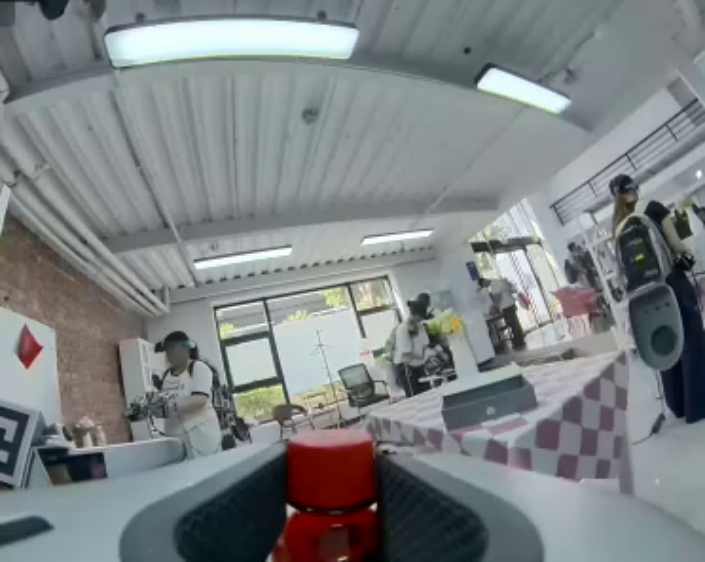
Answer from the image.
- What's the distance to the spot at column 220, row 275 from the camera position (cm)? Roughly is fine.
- 441 centimeters, roughly.
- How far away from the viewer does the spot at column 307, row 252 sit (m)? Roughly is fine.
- It's about 4.70 meters away.
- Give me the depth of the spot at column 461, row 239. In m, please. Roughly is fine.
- That's 5.22 meters.
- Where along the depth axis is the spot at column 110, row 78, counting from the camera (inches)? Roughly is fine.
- The depth is 43 inches.
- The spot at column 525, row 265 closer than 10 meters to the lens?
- Yep
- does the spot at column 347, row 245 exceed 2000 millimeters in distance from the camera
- Yep
